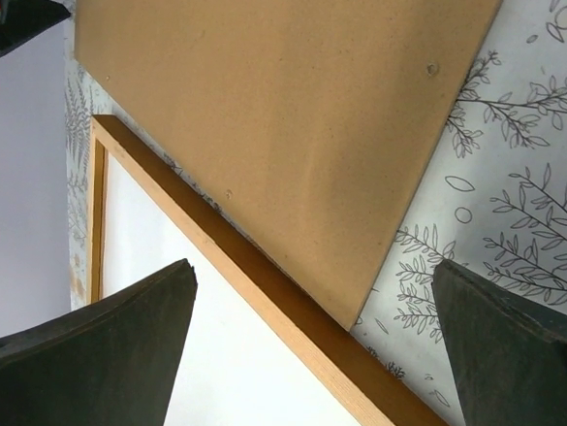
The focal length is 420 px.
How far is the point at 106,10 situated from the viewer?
360mm

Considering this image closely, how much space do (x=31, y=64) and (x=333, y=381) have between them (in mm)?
510

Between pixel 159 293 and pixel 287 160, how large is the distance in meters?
0.108

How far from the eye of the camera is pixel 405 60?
15.1 centimetres

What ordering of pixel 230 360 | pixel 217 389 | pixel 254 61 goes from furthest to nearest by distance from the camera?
pixel 217 389 → pixel 230 360 → pixel 254 61

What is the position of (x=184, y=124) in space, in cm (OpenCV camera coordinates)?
(-6.5, -5.8, 28.3)

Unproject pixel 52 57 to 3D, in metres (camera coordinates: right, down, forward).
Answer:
(-0.269, -0.182, 0.510)

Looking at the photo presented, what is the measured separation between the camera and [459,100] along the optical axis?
0.139m

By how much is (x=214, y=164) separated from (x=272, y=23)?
0.301ft

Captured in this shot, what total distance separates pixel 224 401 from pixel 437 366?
0.185 meters

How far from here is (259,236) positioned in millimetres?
235

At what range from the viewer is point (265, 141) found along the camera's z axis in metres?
0.220

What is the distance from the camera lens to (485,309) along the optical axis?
3.90 inches

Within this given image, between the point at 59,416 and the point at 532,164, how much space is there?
0.446ft

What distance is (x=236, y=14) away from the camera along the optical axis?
0.225 meters

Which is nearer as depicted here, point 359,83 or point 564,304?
point 564,304

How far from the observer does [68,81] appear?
475 mm

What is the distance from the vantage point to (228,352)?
28.4 centimetres

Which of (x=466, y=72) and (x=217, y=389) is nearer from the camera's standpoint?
(x=466, y=72)

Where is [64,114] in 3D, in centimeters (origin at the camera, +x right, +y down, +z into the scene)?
(-25.2, -11.4, 50.2)

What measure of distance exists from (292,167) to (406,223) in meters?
0.068

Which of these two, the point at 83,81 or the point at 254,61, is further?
the point at 83,81

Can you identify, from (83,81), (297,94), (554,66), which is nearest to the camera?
(554,66)
